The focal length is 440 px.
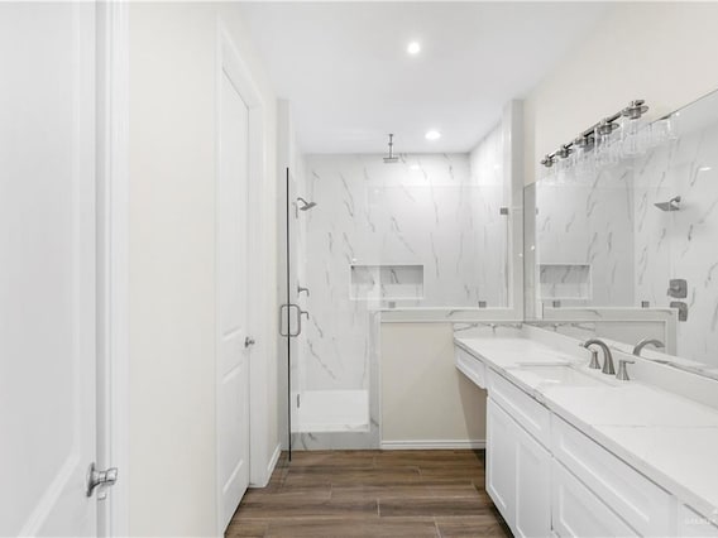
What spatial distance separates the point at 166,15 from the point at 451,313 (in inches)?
104

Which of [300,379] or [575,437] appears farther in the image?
[300,379]

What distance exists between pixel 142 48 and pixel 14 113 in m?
0.67

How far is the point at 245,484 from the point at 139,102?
2237 millimetres

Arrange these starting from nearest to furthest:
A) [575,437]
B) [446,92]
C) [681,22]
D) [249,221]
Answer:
[575,437]
[681,22]
[249,221]
[446,92]

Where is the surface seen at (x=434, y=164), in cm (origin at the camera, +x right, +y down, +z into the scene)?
(82, -114, 486)

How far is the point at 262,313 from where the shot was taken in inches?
106

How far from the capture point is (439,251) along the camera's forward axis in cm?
345

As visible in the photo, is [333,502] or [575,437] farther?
[333,502]

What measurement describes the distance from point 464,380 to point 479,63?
2205 millimetres

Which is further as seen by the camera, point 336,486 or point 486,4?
point 336,486

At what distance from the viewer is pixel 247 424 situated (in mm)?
2617

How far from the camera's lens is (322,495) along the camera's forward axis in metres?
2.61

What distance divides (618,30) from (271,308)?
249 centimetres

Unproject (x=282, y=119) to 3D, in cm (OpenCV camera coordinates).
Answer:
(-57, -112, 331)

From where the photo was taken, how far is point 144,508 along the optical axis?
46.7 inches

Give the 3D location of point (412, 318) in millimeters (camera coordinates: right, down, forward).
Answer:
(405, 378, 3366)

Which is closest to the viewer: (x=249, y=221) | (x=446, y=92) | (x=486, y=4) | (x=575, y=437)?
(x=575, y=437)

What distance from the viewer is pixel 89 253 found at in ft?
2.98

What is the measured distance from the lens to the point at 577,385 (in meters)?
1.97

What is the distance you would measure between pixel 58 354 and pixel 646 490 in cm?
134

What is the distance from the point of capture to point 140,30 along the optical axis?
1.17 metres

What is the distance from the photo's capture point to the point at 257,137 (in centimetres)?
269
